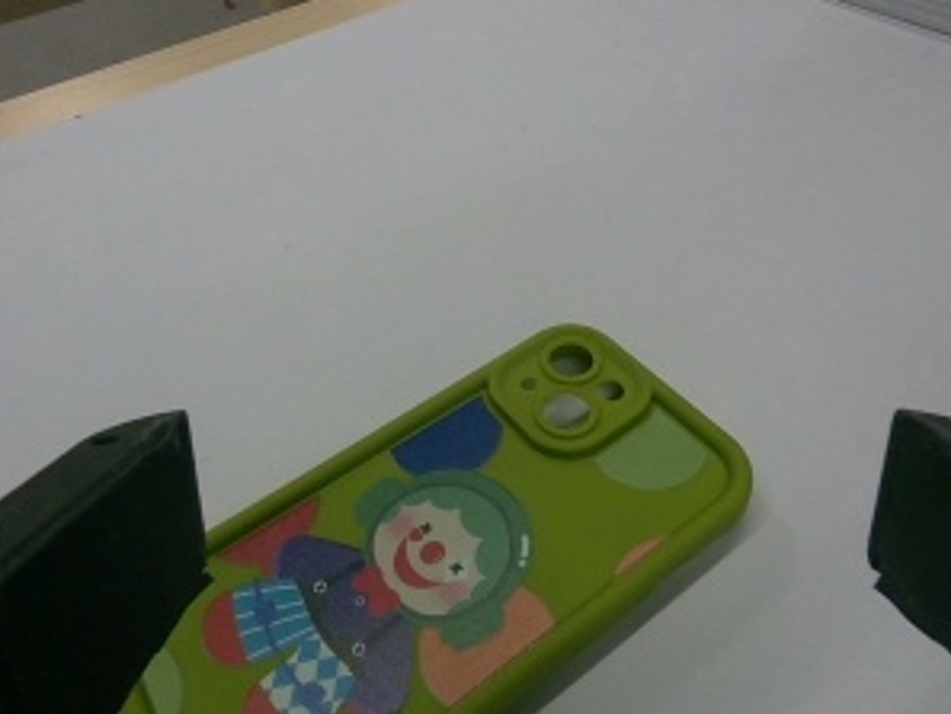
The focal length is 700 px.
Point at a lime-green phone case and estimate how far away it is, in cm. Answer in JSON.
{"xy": [437, 568], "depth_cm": 16.5}
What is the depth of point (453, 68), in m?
0.344
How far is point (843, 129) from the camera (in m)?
0.292
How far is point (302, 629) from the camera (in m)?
0.159
